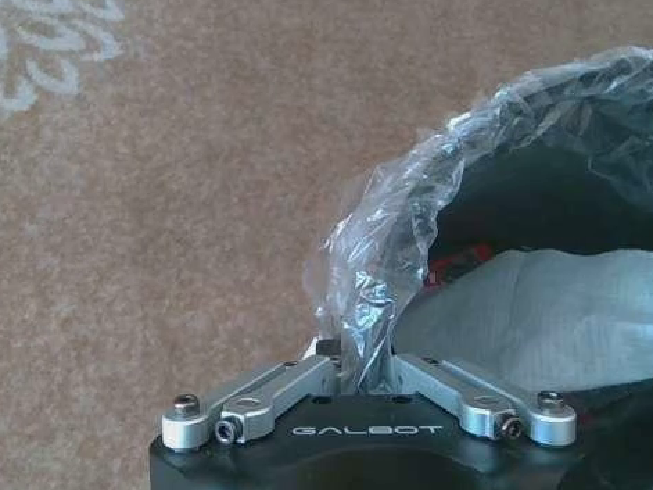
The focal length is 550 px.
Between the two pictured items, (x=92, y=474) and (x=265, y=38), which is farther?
(x=265, y=38)

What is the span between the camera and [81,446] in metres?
0.404

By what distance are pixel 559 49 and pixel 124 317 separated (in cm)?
61.5

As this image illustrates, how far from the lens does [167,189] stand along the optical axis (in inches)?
19.25

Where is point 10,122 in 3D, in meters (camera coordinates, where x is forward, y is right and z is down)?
(0.470, -0.277, -0.107)

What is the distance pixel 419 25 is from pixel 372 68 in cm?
10.0

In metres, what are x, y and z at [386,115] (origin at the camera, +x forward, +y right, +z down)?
(0.585, 0.064, -0.139)

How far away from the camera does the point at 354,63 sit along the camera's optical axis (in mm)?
598

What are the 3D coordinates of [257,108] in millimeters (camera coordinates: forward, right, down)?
(544, -70, -137)

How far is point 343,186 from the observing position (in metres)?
0.539

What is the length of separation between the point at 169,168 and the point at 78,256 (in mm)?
111

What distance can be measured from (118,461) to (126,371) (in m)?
0.065

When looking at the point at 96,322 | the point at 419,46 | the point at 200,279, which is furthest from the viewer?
the point at 419,46

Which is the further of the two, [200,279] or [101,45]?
[101,45]

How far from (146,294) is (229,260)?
0.076 m

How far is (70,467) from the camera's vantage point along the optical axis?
0.397 m

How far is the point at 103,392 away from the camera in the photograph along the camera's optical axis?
1.379 ft

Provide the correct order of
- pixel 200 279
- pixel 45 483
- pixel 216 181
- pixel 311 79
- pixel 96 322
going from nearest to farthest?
pixel 45 483 → pixel 96 322 → pixel 200 279 → pixel 216 181 → pixel 311 79

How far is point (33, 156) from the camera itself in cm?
46.6

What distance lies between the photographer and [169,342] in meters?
0.446

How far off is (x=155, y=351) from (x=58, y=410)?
0.261ft

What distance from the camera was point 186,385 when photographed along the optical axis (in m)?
0.438

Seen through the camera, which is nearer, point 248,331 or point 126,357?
point 126,357
